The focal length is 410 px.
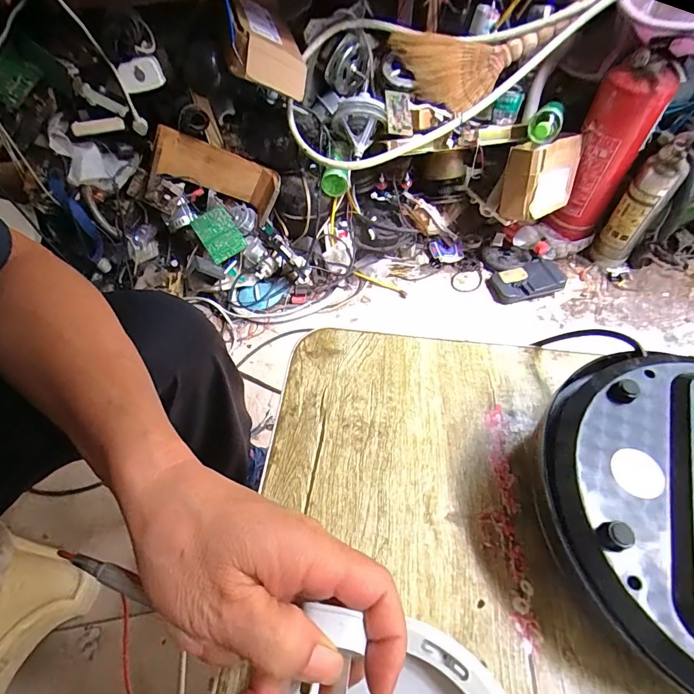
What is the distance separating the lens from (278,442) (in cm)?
34.0

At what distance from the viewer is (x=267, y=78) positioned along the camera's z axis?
80.9 centimetres

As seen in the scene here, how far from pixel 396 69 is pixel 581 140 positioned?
18.89 inches

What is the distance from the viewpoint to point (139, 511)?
18.8 cm

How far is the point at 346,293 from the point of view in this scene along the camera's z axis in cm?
109.4

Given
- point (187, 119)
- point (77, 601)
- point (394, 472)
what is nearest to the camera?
point (394, 472)

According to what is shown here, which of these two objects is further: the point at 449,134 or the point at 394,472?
the point at 449,134

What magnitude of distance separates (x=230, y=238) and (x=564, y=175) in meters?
0.841

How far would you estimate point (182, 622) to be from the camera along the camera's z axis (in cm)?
17.2

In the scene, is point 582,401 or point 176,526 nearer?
point 176,526

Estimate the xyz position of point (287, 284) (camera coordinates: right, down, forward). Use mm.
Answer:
(-159, -166, 1070)

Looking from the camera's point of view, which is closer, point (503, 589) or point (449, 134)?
point (503, 589)

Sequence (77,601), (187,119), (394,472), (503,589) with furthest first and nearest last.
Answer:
1. (187,119)
2. (77,601)
3. (394,472)
4. (503,589)

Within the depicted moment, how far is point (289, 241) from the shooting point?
1110 millimetres

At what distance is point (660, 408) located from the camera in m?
0.288

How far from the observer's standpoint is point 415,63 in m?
0.938

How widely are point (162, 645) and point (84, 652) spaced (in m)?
0.119

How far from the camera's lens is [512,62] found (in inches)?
39.23

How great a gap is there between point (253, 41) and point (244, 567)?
92.8cm

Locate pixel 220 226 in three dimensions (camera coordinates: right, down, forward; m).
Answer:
(-0.319, -0.305, 1.011)

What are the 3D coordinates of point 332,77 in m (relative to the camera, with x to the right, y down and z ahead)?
(-0.036, -0.665, 0.998)

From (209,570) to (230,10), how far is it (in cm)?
96.9

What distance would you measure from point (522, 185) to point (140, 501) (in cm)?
103.2
